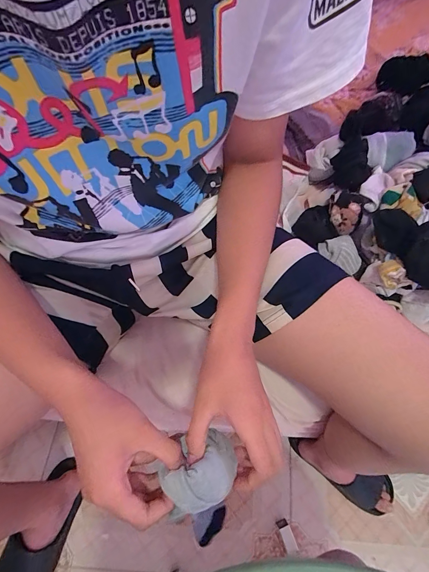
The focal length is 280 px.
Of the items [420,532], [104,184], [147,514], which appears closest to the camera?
[147,514]

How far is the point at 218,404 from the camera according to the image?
26.0 centimetres

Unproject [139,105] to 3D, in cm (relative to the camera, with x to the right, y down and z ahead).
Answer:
(-5.7, -13.8, 23.6)

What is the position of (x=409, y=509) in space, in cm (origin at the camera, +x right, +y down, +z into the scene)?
(48.5, 55.6, 62.9)

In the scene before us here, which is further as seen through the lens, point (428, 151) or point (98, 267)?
point (428, 151)

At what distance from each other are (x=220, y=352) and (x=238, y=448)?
112mm

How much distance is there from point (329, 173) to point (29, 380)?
0.585m

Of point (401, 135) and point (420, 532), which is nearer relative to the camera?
point (401, 135)

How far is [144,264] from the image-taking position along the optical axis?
372 mm

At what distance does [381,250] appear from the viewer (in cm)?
45.4

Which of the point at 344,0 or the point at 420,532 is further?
the point at 420,532

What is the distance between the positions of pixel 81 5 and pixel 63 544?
0.927 m

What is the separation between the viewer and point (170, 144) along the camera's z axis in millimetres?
271

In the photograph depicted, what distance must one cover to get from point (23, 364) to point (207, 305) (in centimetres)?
21.0

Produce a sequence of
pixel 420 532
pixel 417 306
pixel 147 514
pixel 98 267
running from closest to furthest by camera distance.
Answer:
1. pixel 147 514
2. pixel 98 267
3. pixel 417 306
4. pixel 420 532

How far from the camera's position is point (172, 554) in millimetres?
602

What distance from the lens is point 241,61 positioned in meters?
0.225

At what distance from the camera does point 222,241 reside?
0.357 meters

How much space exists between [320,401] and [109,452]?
323mm

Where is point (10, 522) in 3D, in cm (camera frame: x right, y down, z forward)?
(-32.8, 38.4, 44.7)

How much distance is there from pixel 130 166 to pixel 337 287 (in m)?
0.256

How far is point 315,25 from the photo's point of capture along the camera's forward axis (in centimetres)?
23.6

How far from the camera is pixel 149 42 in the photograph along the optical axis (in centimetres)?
20.5
